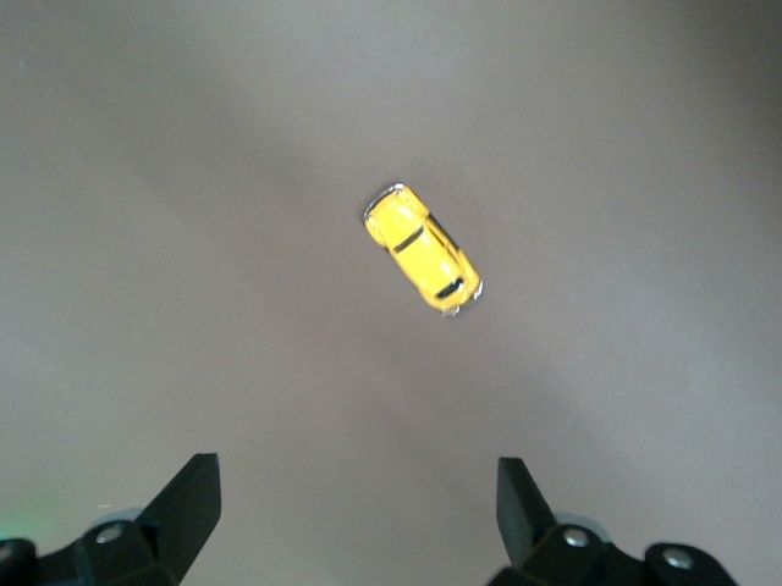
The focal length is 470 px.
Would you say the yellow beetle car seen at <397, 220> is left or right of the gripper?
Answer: Right, that's it.
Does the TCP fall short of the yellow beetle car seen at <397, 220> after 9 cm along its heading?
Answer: Yep
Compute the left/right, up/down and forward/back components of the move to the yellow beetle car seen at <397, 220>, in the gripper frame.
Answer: Go 1.6 cm right, 9.3 cm up and 20.6 cm forward.
